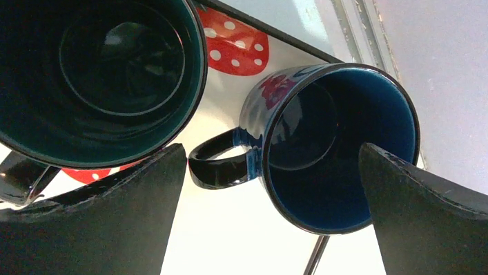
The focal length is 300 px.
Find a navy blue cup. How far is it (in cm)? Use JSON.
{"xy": [324, 108], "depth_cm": 23.3}
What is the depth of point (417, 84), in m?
0.292
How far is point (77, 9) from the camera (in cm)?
16.3
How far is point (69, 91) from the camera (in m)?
0.167
